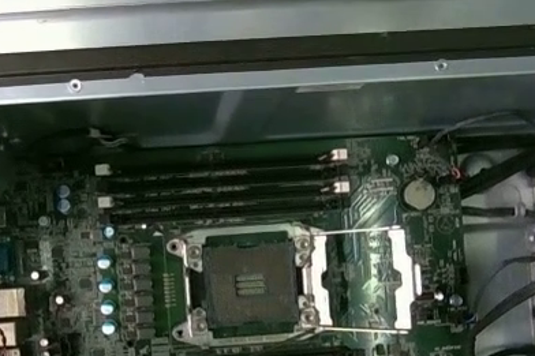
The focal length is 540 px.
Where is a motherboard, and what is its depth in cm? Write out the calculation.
Location: (309, 254)
Endpoints: (3, 335), (468, 315)
Apparent size = sqrt((468 - 3)^2 + (335 - 315)^2) = 465 px
Real size: about 28.7 cm
Distance from the camera = focal length * real size / apparent size = 540 * 28.7 / 465 = 33.3 cm
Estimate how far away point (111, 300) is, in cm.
34.3
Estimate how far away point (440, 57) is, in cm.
20.1
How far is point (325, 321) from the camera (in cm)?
33.8
